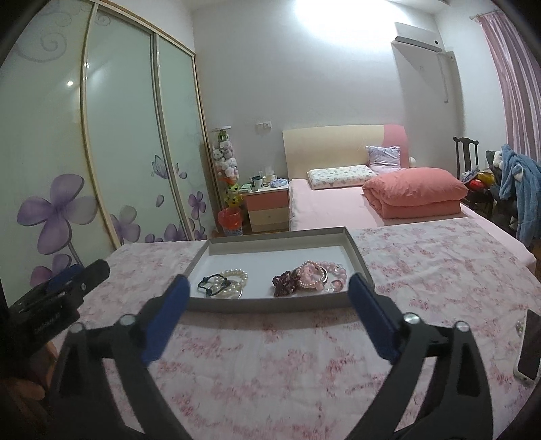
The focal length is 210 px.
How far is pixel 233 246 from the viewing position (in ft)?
1.595

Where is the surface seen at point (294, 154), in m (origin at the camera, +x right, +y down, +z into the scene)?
(0.276, -0.733, 2.199)

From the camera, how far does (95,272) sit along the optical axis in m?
0.129

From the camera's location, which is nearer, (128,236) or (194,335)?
(194,335)

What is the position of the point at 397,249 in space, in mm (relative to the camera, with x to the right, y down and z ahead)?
(275, 61, 384)

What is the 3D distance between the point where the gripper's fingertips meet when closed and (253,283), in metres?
0.254

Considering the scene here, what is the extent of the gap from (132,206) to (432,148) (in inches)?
128.90

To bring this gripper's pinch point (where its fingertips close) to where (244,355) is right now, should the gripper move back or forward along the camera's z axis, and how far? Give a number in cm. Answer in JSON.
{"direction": "forward", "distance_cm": 9.9}

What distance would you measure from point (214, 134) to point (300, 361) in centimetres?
237.8

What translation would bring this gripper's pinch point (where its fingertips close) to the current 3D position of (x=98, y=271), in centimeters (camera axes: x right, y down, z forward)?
(-15.2, 0.9, 0.4)

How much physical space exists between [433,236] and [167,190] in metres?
1.690

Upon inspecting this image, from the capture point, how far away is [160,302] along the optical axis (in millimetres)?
82

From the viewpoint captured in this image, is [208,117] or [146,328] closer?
[146,328]

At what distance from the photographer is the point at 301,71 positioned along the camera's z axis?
189.3 cm

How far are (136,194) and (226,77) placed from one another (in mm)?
1760

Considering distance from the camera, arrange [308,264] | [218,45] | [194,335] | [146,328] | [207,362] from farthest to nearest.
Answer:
[218,45] > [308,264] > [194,335] > [207,362] > [146,328]

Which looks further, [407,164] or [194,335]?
[407,164]

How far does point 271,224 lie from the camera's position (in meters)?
2.234

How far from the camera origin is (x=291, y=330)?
0.260m

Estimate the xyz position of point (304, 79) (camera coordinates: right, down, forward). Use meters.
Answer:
(0.394, -1.590, 1.932)

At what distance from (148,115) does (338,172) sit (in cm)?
180.9

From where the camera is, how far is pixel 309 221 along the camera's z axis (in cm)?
132.5

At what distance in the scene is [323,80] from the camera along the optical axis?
190.8 centimetres

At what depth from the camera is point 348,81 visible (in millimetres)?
1874

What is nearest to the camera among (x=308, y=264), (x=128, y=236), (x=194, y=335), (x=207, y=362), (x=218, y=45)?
(x=207, y=362)

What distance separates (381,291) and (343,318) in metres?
0.083

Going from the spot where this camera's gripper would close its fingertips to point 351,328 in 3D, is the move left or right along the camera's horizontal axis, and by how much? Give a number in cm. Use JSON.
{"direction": "right", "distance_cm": 11.1}
